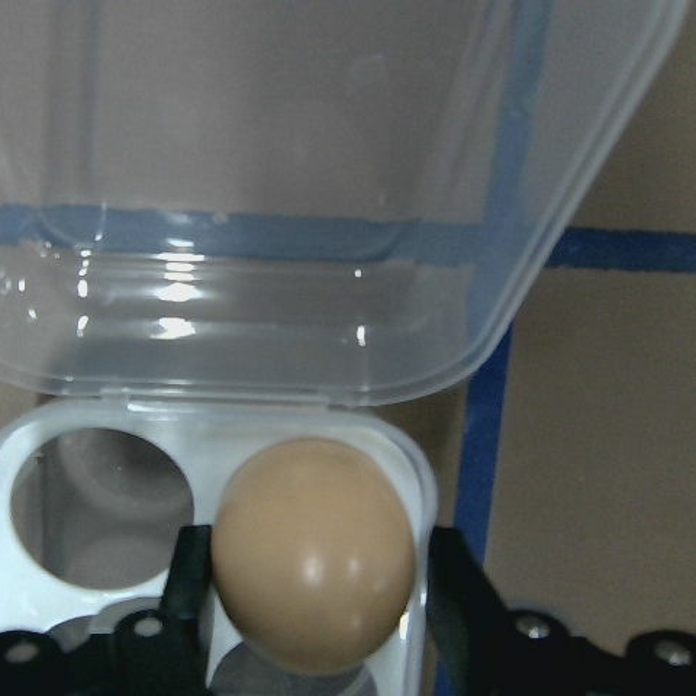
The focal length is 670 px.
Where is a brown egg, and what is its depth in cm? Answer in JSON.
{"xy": [312, 554], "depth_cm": 13.1}
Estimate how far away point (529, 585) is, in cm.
20.9
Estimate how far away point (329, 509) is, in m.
0.136
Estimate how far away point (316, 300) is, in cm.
19.4
